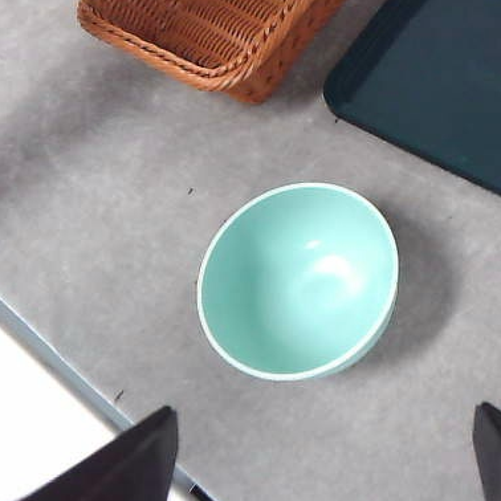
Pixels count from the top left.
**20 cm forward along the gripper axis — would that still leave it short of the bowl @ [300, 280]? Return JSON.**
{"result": true}

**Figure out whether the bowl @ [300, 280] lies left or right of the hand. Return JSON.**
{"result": "left"}

